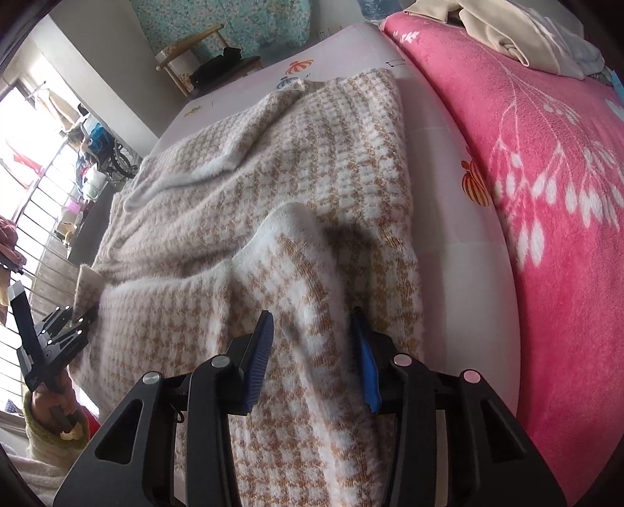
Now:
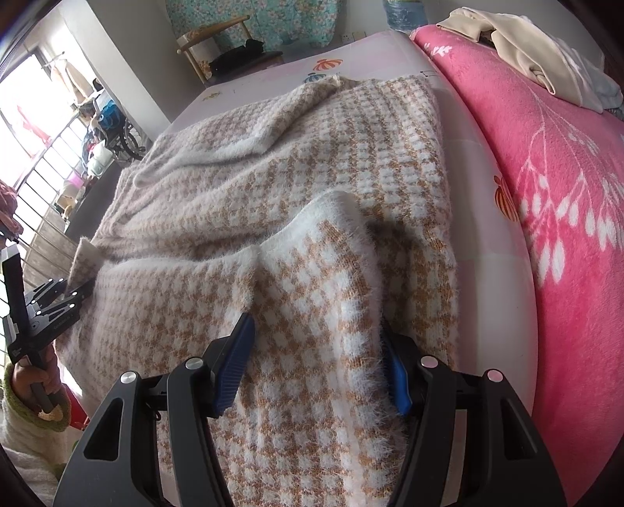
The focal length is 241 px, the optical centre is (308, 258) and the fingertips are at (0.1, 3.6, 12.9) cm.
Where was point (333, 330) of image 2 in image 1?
[300, 333]
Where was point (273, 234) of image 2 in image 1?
[240, 248]
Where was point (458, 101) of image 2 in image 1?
[425, 86]
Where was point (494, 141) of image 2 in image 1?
[464, 123]
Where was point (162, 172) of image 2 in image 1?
[147, 196]
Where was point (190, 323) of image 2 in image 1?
[182, 335]
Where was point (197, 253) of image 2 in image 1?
[185, 270]
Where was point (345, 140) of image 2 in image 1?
[306, 146]
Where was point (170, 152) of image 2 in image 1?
[154, 175]
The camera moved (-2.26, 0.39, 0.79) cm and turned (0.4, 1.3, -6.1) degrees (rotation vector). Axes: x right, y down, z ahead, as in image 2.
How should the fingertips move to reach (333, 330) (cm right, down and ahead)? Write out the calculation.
Match in image 1: (300, 333)
Lens distortion: small
Without the rotation = (300, 333) rotated by (-0.4, -1.3, 6.1) degrees = (286, 333)
Shift in x = 286 - 333 = -47 px
Pixels from centre = 286 - 308 = -22 px
Depth = (focal length * move right - pixels from centre * move ahead) / shift = (241 * (-2.26) - (-22) * 0.79) / (-47) = (-544.66 - (-17.38)) / (-47) = -527.28 / (-47) = 11.2 cm
Right of the camera ≈ 1.2 cm
Down from the camera ≈ 3.5 cm
From the fingertips = (right, down, depth) - fingertips = (1.2, 3.5, 11.2) - (0.1, 3.6, 12.9) = (1.1, -0.1, -1.7) cm
Between the fingers? yes
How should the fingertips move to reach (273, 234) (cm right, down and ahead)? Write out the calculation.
Match in image 1: (240, 248)
Lens distortion: small
Without the rotation = (240, 248) rotated by (-0.4, -1.3, 6.1) degrees = (235, 242)
Shift in x = 235 - 273 = -38 px
Pixels from centre = 235 - 308 = -73 px
Depth = (focal length * move right - pixels from centre * move ahead) / shift = (241 * (-2.26) - (-73) * 0.79) / (-38) = (-544.66 - (-57.67)) / (-38) = -486.99 / (-38) = 12.8 cm
Right of the camera = (x - centre x) * depth / focal length = (273 - 308) * 12.8 / 241 = -1.9 cm
Down from the camera = (y - centre y) * depth / focal length = (234 - 258) * 12.8 / 241 = -1.3 cm
From the fingertips = (right, down, depth) - fingertips = (-1.9, -1.3, 12.8) - (0.1, 3.6, 12.9) = (-2.0, -4.9, -0.1) cm
Between the fingers? no
